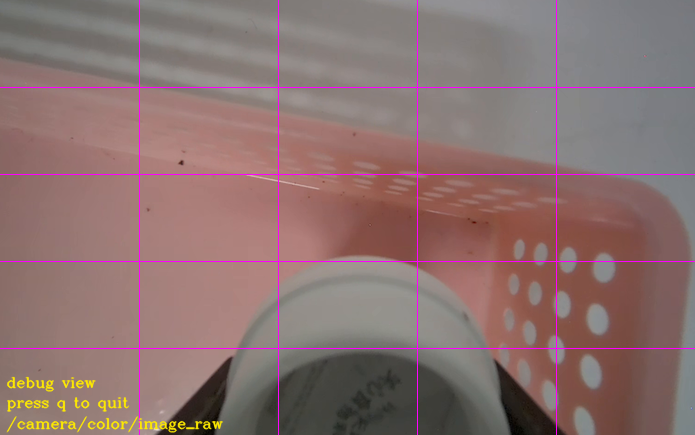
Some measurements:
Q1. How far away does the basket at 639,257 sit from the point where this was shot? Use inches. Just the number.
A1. 3.5

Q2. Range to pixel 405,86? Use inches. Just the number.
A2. 6.6

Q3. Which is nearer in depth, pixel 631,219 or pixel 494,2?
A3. pixel 631,219

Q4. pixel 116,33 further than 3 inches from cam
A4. Yes

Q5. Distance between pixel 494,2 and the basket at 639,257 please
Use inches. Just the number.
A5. 5.9

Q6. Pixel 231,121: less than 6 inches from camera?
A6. Yes

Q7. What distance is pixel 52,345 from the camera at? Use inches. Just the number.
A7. 6.4

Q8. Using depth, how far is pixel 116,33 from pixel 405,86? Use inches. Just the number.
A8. 6.3

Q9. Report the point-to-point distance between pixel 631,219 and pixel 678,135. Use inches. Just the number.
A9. 5.4

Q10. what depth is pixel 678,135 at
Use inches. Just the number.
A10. 6.6

